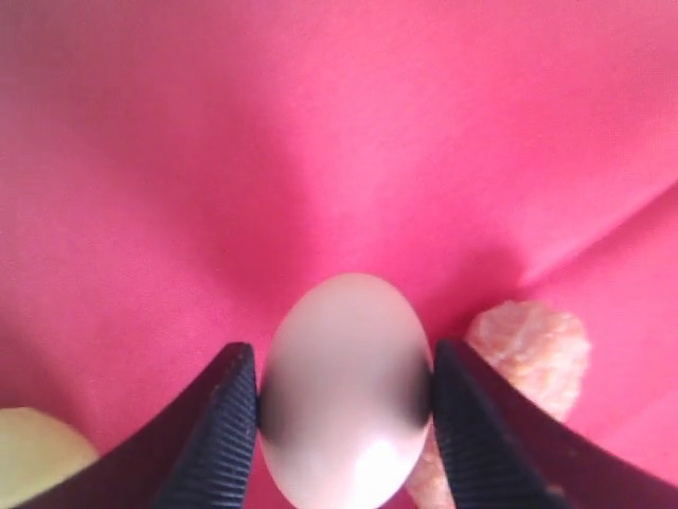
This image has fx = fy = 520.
**What depth would a depth sensor at the camera report for point (574,368)? (Unit: cm)**
Approximately 14.7 cm.

**What distance separates point (60,285) from the camera? (Unit: cm)**
Approximately 15.8 cm.

**Is point (636,21) less than 6.2 cm out from the lens? True or false?**
False.

**In this photo, does point (649,353) lie less than 7 cm from the point the shot was taken from? True or false?**
False.

